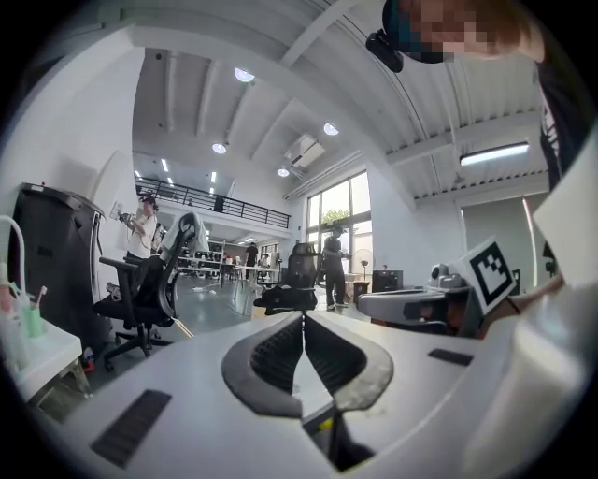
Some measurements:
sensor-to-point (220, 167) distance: 508 cm
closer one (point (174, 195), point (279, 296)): point (279, 296)
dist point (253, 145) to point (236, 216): 298 cm
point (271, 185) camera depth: 633 cm
